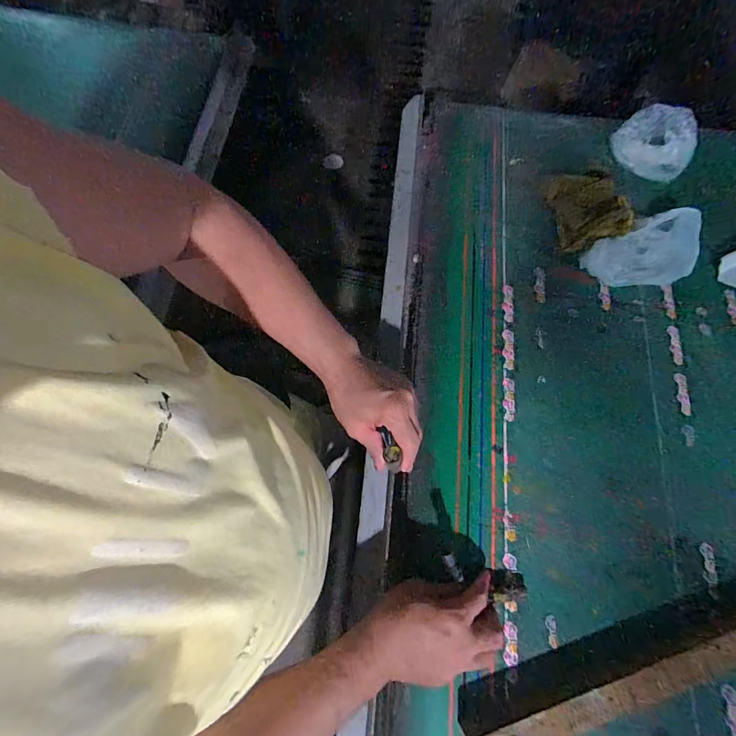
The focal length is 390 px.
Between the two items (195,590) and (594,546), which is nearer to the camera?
(195,590)

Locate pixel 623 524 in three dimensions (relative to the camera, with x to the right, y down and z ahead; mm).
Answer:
(331, 203, 510)

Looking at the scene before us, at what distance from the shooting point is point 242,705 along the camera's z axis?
0.360 metres

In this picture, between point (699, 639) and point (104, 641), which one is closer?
point (104, 641)

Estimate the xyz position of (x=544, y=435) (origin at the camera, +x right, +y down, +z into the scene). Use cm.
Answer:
(24.2, 9.2, 54.1)

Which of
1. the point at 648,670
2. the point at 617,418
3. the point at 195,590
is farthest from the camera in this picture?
the point at 617,418

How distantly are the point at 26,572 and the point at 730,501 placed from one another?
727 millimetres

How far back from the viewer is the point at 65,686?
7.07 inches

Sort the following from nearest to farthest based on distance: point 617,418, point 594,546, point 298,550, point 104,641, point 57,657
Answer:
1. point 57,657
2. point 104,641
3. point 298,550
4. point 594,546
5. point 617,418

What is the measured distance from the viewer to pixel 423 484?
526mm

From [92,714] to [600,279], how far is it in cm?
72.7

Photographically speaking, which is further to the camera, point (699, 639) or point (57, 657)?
point (699, 639)

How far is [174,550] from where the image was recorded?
23.7cm

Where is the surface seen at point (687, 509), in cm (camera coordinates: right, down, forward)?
(42.0, 18.6, 51.8)

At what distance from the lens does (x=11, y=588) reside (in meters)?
0.162

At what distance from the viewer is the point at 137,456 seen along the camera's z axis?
0.692ft

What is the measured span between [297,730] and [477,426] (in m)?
0.380

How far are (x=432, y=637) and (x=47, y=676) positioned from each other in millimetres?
324

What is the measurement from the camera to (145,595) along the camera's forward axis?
0.722ft

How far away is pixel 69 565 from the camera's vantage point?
0.184m

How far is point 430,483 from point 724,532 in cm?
38.2

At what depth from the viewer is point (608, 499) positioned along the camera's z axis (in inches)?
20.36

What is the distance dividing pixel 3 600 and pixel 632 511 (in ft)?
2.021
